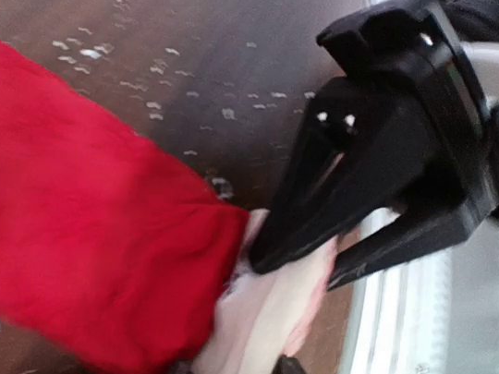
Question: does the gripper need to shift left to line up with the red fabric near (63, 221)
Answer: yes

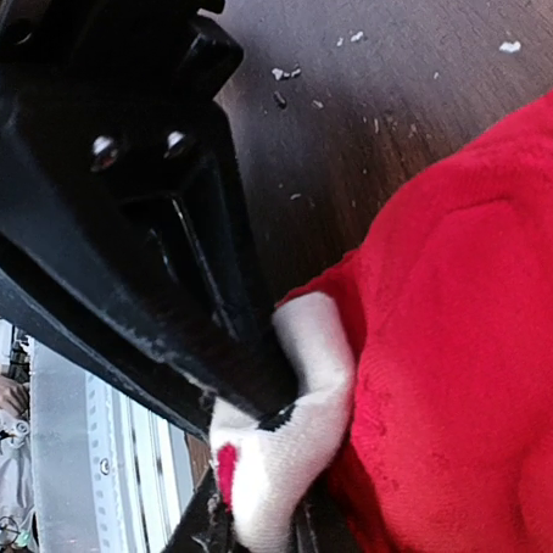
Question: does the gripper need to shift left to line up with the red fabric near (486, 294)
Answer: no

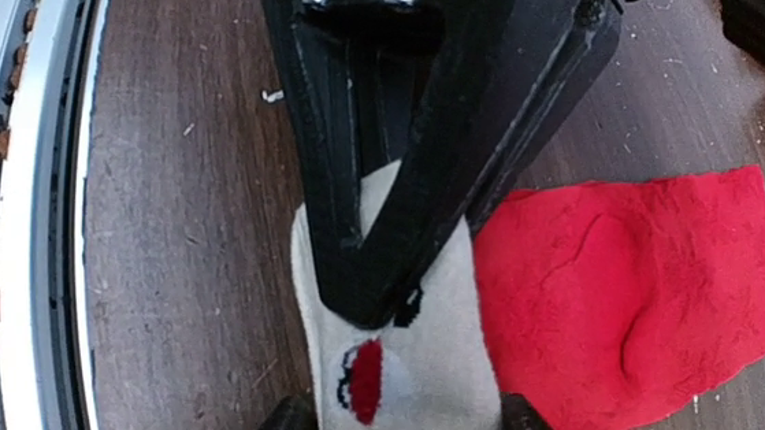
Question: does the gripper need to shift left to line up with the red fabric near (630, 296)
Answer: no

